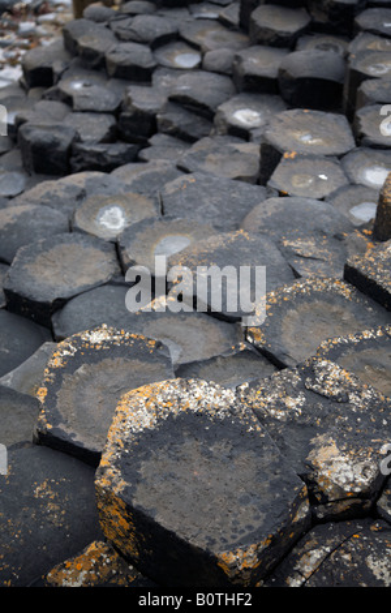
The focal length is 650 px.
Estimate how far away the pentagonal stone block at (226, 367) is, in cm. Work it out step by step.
Edge pixels: (177, 376), (260, 353)
Real size ≈ 33.2 cm
Size in pixels = sqrt((260 - 177)^2 + (376 - 353)^2) = 86 px
Distance = focal length * real size / size in pixels = 650 * 33.2 / 86 = 250.9 cm
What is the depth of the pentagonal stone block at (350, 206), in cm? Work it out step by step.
Edge pixels: (325, 200), (377, 200)
Real size ≈ 29.5 cm
Size in pixels = 377 - 325 = 52 px
Distance = focal length * real size / size in pixels = 650 * 29.5 / 52 = 368.8 cm
